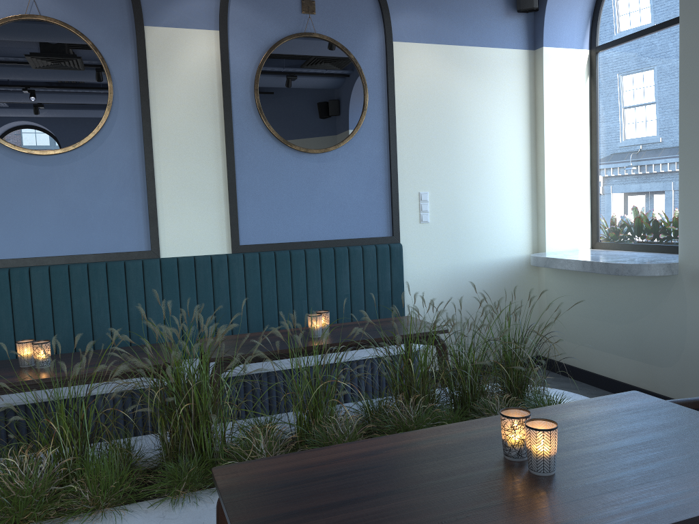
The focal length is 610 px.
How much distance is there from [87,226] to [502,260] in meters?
3.19

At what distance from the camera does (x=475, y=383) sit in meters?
2.59

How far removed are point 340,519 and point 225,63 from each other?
139 inches

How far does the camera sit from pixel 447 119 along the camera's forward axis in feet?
15.7

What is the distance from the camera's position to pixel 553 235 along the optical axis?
5.09 meters

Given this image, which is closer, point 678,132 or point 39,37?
point 39,37

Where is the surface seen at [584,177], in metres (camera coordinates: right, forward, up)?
(2.01, 5.16, 0.72)

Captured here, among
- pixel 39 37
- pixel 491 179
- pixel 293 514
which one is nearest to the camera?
pixel 293 514

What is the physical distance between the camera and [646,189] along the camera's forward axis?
15.3ft

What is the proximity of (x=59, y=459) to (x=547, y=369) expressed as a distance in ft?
13.3

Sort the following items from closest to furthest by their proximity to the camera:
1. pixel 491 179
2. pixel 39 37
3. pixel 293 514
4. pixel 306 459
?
pixel 293 514
pixel 306 459
pixel 39 37
pixel 491 179

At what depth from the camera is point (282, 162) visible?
14.3ft

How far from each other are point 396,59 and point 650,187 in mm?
2179

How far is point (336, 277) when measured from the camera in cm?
447

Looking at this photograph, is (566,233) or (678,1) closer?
(678,1)

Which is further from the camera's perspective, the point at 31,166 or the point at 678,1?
the point at 678,1

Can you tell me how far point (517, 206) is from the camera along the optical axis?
5.07m

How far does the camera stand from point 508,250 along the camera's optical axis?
507cm

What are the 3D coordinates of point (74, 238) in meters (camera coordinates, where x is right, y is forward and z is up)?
(-1.78, 3.91, 0.15)

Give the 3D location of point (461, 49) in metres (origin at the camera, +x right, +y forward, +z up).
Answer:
(0.88, 4.79, 1.68)

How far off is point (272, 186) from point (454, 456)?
3046 millimetres

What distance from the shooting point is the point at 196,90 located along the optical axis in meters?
4.11

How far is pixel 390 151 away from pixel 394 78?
0.56 meters
